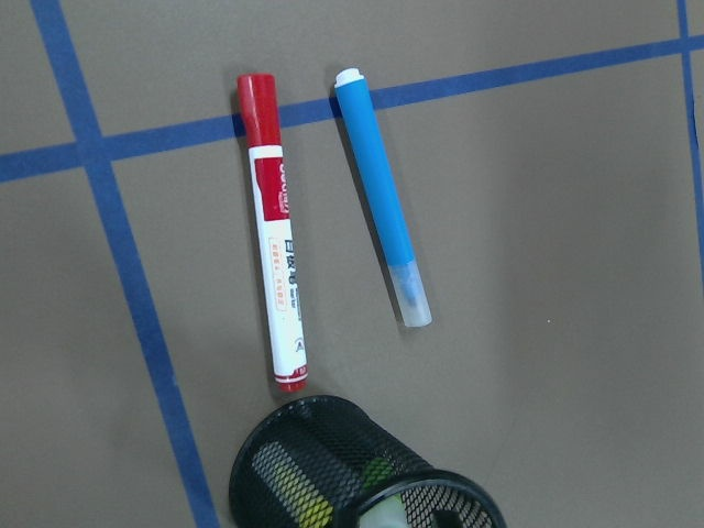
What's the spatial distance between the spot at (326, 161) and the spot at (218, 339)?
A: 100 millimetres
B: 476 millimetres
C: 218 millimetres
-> A
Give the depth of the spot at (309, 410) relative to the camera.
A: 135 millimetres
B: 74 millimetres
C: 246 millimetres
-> C
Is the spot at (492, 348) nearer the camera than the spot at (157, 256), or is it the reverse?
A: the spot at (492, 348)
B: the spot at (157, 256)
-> B
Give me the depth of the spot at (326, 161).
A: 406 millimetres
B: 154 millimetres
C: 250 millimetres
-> C
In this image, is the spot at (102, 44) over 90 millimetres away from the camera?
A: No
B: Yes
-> B
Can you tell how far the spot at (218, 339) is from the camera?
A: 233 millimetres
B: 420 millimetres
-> A
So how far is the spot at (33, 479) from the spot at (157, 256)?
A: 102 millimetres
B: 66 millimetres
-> A
